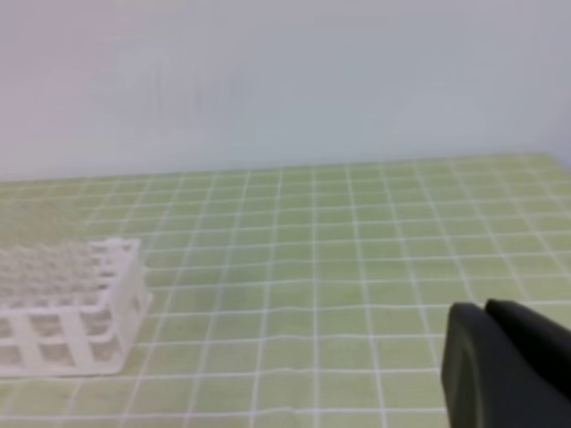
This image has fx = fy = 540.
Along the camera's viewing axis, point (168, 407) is 0.41 m out.
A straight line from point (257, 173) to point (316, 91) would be 0.14 m long.
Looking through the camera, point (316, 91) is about 0.76 m away.
